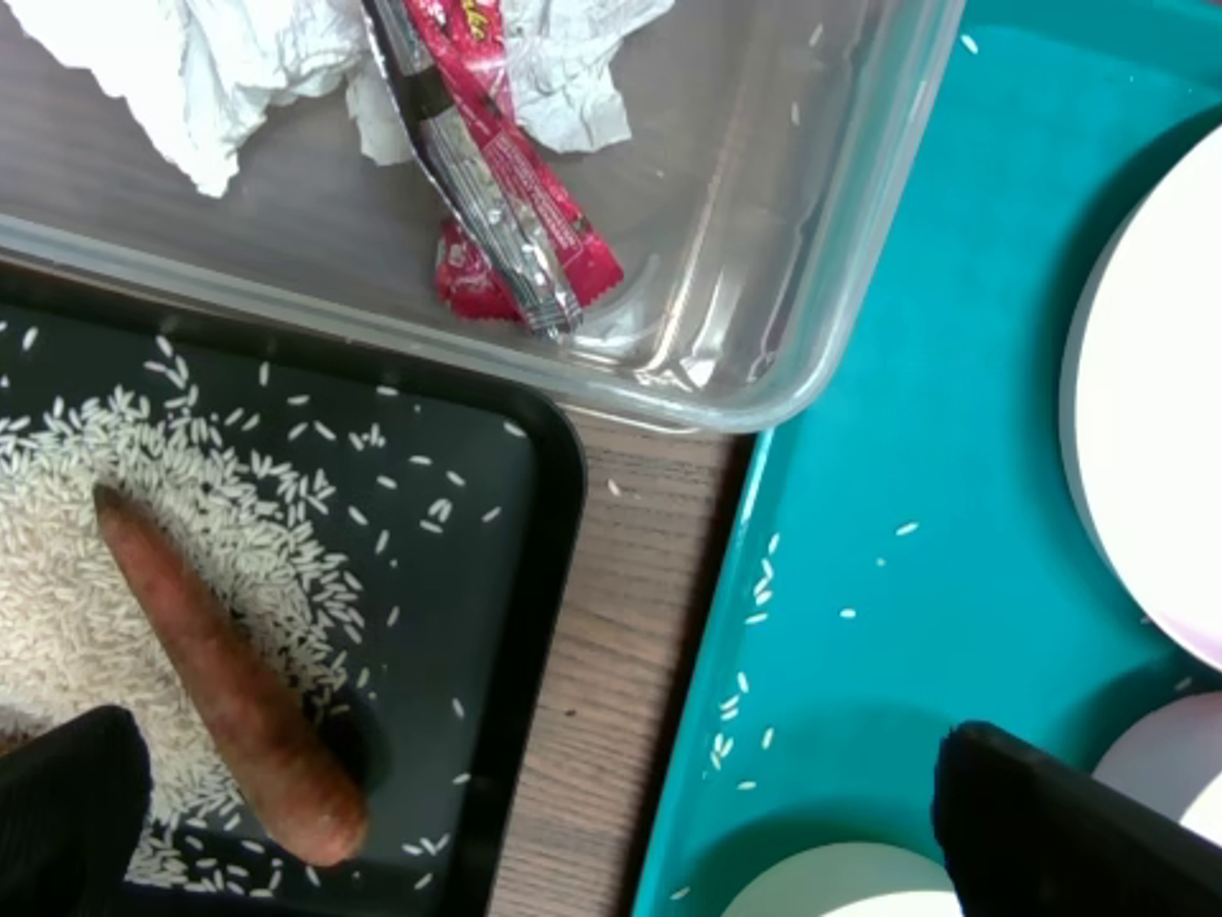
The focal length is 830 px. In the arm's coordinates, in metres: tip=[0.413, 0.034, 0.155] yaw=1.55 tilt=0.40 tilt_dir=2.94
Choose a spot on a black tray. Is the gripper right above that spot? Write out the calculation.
Black tray: at (548, 551)
Going straight down, the gripper lands at: (503, 536)
Offset right in the picture ≈ 0.014 m
Offset up in the picture ≈ -0.004 m
Picture right, in the arm's axes = (cos(yaw), sin(yaw)) = (cos(1.55), sin(1.55)) = (0.021, 1.000)
Picture up, in the arm's axes = (-sin(yaw), cos(yaw)) = (-1.000, 0.021)
Move = offset right · picture right + offset up · picture up = 0.014 · (0.021, 1.000) + (-0.004) · (-1.000, 0.021) = (0.004, 0.014) m
Target = tip + move = (0.413, 0.034) + (0.004, 0.014) = (0.417, 0.048) m
Length of the move = √(0.004² + 0.014²) = 0.015 m
Lined up (within 0.02 m)? 0.015 < 0.02, so yes
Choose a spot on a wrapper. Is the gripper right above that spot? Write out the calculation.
Wrapper: at (490, 177)
Going straight down, the gripper lands at: (503, 536)
Offset right in the picture ≈ -0.005 m
Offset up in the picture ≈ 0.094 m
Picture right, in the arm's axes = (cos(yaw), sin(yaw)) = (cos(1.55), sin(1.55)) = (0.021, 1.000)
Picture up, in the arm's axes = (-sin(yaw), cos(yaw)) = (-1.000, 0.021)
Move = offset right · picture right + offset up · picture up = -0.005 · (0.021, 1.000) + 0.094 · (-1.000, 0.021) = (-0.094, -0.003) m
Target = tip + move = (0.413, 0.034) + (-0.094, -0.003) = (0.319, 0.031) m
Length of the move = √((-0.094)² + (-0.003)²) = 0.094 m
Lined up (within 0.02 m)? 0.094 ≥ 0.02, so no
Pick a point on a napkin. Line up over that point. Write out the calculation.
Napkin: at (225, 62)
Going straight down, the gripper lands at: (503, 536)
Offset right in the picture ≈ -0.068 m
Offset up in the picture ≈ 0.120 m
Picture right, in the arm's axes = (cos(yaw), sin(yaw)) = (cos(1.55), sin(1.55)) = (0.021, 1.000)
Picture up, in the arm's axes = (-sin(yaw), cos(yaw)) = (-1.000, 0.021)
Move = offset right · picture right + offset up · picture up = -0.068 · (0.021, 1.000) + 0.120 · (-1.000, 0.021) = (-0.121, -0.065) m
Target = tip + move = (0.413, 0.034) + (-0.121, -0.065) = (0.292, -0.031) m
Length of the move = √((-0.121)² + (-0.065)²) = 0.137 m
Lined up to begin with (within 0.02 m)? 0.137 ≥ 0.02, so no
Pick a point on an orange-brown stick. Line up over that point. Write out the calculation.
Orange-brown stick: at (225, 676)
Going straight down, the gripper lands at: (503, 536)
Offset right in the picture ≈ -0.077 m
Offset up in the picture ≈ -0.036 m
Picture right, in the arm's axes = (cos(yaw), sin(yaw)) = (cos(1.55), sin(1.55)) = (0.021, 1.000)
Picture up, in the arm's axes = (-sin(yaw), cos(yaw)) = (-1.000, 0.021)
Move = offset right · picture right + offset up · picture up = -0.077 · (0.021, 1.000) + (-0.036) · (-1.000, 0.021) = (0.034, -0.078) m
Target = tip + move = (0.413, 0.034) + (0.034, -0.078) = (0.447, -0.044) m
Length of the move = √(0.034² + (-0.078)²) = 0.085 m
Lined up to begin with (within 0.02 m)? 0.085 ≥ 0.02, so no
